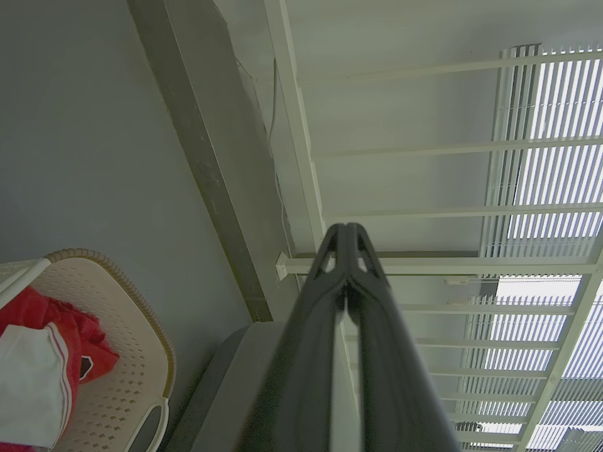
(1) What's the range from the camera to the spot at pixel <542, 113> (inches)?
Solution: 28.6 inches
(2) Which is closer to the camera if you compare the spot at pixel <553, 45> and the spot at pixel <73, 235>?
Solution: The spot at pixel <73, 235>
(3) How far back from the lens is the spot at pixel <107, 110> (inches)?
Solution: 21.5 inches
